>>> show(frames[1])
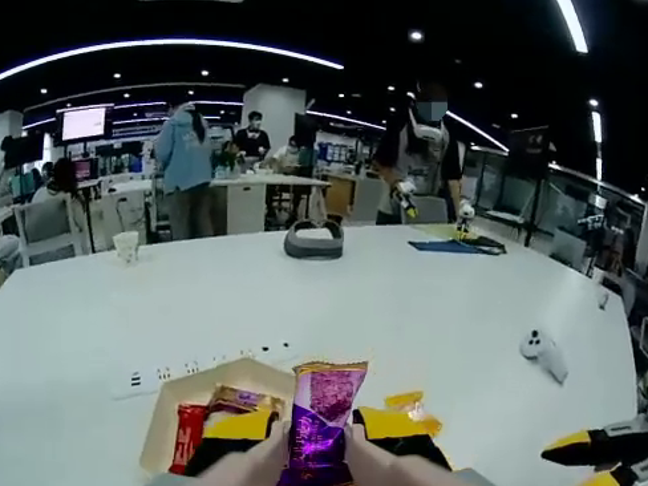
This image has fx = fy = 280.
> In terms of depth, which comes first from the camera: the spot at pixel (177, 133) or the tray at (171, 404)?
tray at (171, 404)
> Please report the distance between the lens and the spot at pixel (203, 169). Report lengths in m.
1.77
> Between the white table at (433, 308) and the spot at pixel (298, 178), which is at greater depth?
spot at pixel (298, 178)
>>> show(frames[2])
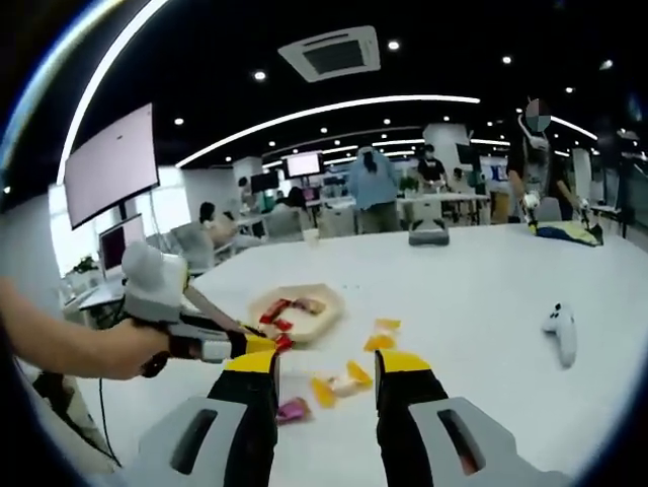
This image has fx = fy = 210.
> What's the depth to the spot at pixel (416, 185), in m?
2.89
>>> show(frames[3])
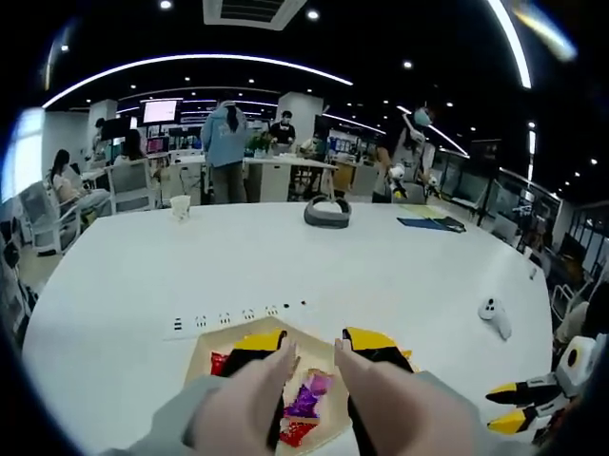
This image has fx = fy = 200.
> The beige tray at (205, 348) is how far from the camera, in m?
0.21
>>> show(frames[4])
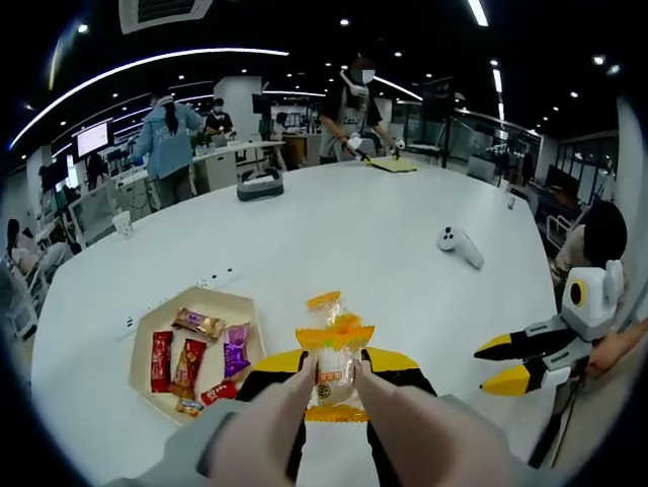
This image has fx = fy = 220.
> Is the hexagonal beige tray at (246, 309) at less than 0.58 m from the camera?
yep
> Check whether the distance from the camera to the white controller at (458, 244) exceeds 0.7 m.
nope
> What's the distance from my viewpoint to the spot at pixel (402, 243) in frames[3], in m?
0.68
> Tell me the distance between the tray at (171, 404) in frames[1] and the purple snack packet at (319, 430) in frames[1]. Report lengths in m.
0.23
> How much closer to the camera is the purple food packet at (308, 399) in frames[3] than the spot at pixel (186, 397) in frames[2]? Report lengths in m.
0.05
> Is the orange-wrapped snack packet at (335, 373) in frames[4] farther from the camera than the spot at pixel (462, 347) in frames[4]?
nope
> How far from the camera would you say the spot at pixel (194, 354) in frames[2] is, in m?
0.16
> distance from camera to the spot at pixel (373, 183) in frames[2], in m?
2.08
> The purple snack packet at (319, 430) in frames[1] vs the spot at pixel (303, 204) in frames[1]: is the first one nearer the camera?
yep
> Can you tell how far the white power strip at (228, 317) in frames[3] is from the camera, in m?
0.30
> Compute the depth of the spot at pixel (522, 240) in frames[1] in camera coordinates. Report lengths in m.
1.67
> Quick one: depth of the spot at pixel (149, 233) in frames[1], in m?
2.18
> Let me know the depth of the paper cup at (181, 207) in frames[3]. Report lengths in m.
0.55
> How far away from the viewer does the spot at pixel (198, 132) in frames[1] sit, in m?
1.68
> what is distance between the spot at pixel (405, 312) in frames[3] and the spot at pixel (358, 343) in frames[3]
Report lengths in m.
0.35
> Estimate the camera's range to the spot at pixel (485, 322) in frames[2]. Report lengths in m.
0.30
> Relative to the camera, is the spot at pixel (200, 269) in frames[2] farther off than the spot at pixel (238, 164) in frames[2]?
nope
